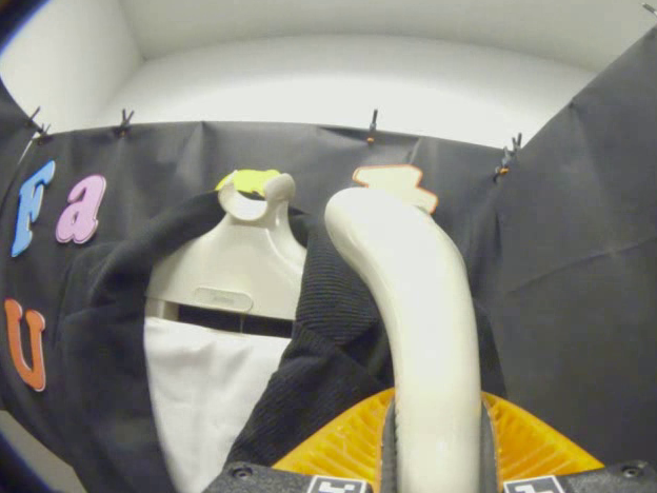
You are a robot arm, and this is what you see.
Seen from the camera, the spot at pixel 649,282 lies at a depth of 0.254 m.
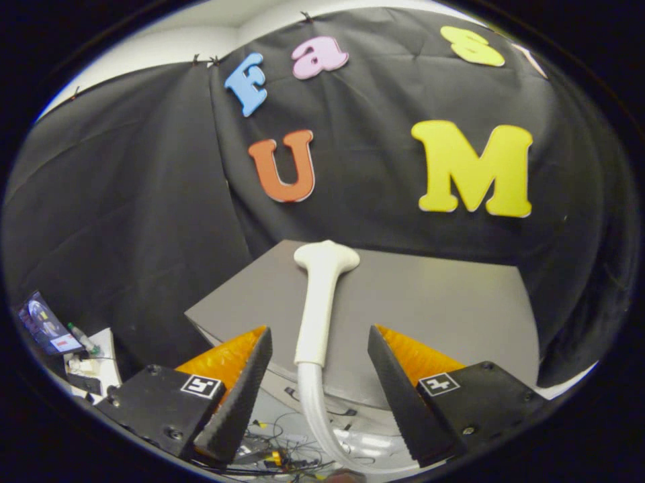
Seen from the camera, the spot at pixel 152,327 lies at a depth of 0.608 m.
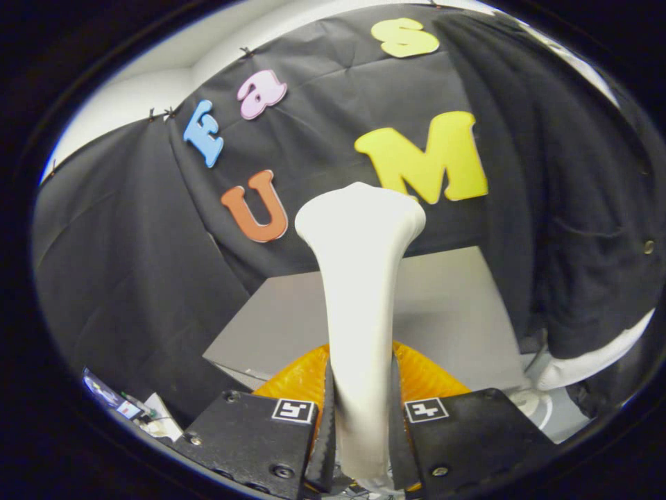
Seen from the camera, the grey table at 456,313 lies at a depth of 0.253 m.
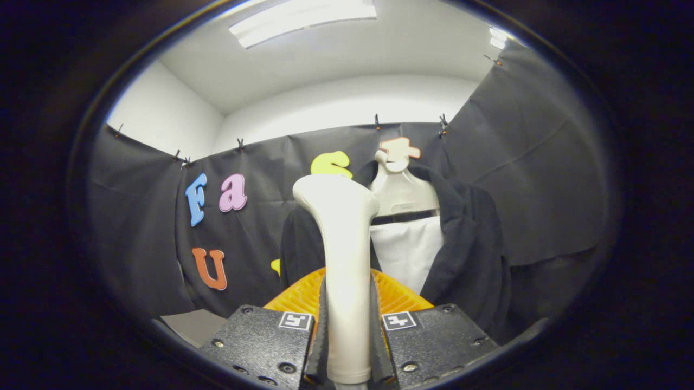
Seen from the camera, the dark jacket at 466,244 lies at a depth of 0.202 m.
